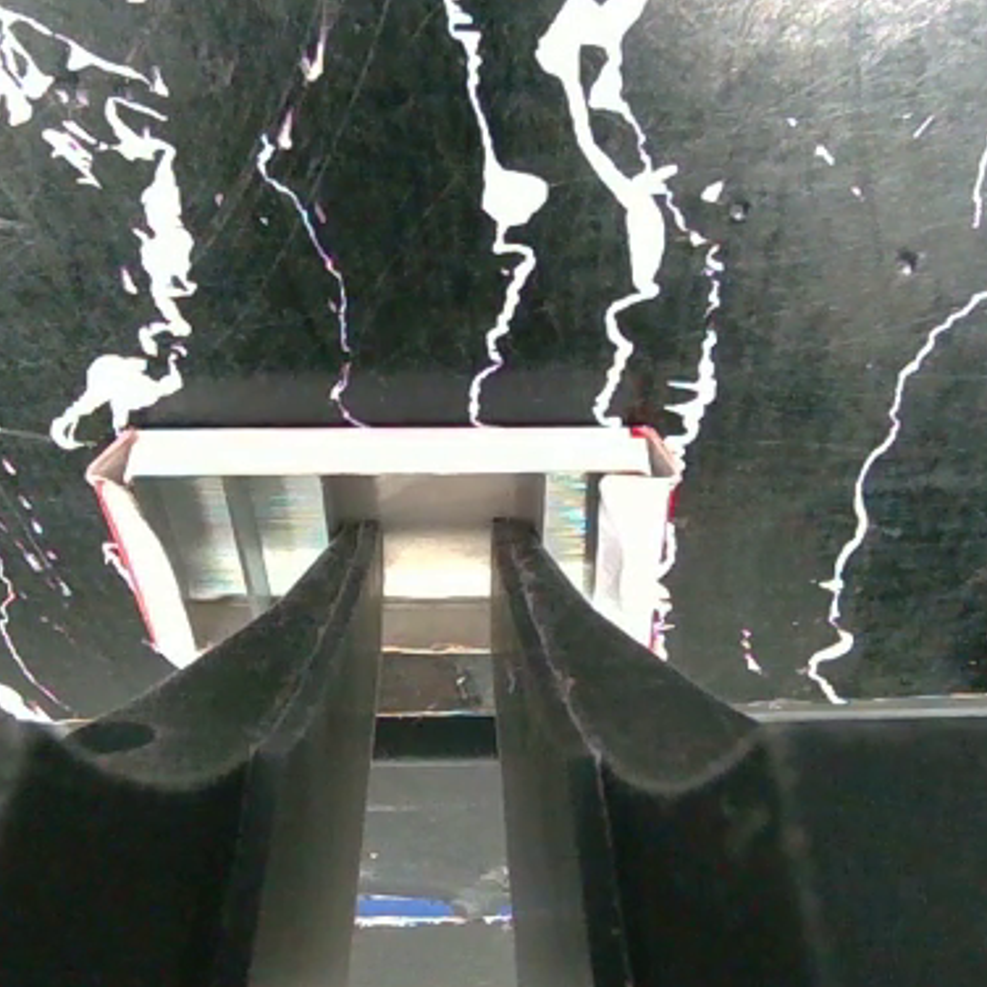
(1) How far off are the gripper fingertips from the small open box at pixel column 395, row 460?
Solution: 2.1 centimetres away.
